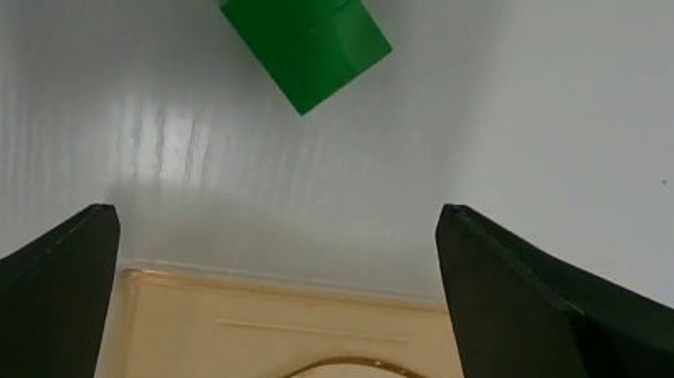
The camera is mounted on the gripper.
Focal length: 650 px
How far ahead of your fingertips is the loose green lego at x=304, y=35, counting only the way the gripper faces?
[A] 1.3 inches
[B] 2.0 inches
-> B
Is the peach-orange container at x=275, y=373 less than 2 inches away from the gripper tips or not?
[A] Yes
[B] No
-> B
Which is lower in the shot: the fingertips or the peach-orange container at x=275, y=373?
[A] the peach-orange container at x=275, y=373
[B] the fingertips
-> A
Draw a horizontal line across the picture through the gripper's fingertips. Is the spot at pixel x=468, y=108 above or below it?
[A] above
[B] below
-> A
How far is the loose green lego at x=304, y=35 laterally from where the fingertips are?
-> 0.3 inches right.
